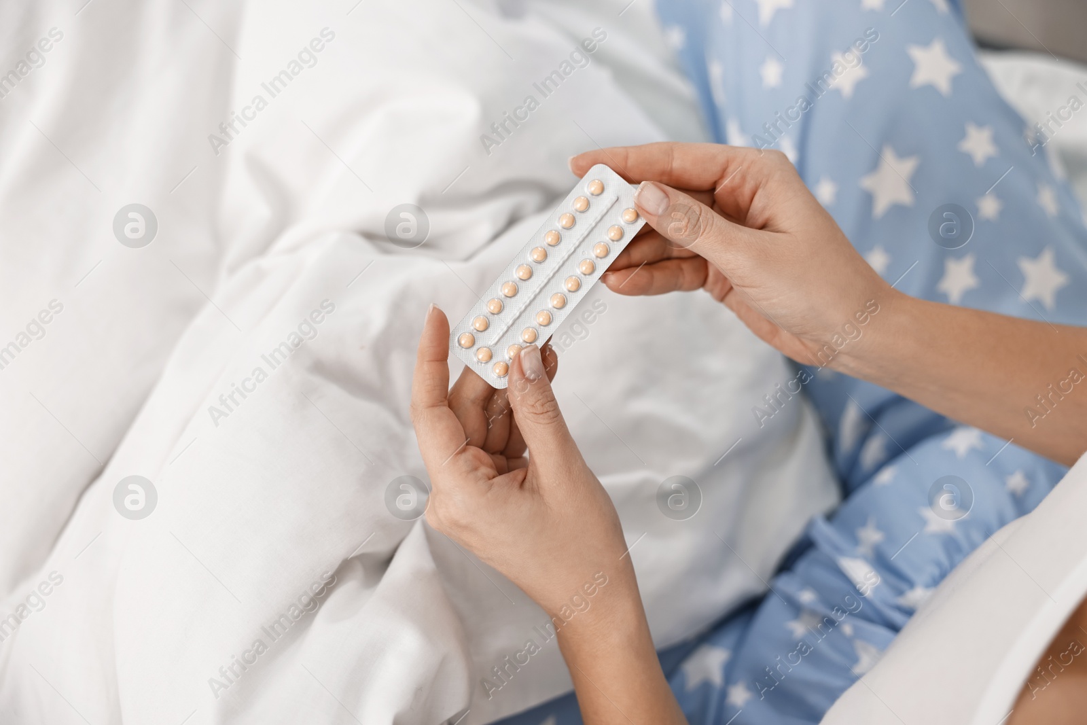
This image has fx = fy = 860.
* **camera range to the blister pack of pills located at (x=549, y=275):** 34.4 centimeters
* **the blister pack of pills located at (x=549, y=275) / the point at (x=368, y=217) distance:** 9.9 centimeters
* **the point at (x=867, y=531) ↔ the point at (x=684, y=213) distance:** 19.3 centimeters
* **nearer to lens (the point at (x=873, y=608) / the point at (x=684, y=213)):** the point at (x=684, y=213)
* **the point at (x=867, y=531) depth (from camera):** 41.3 centimeters
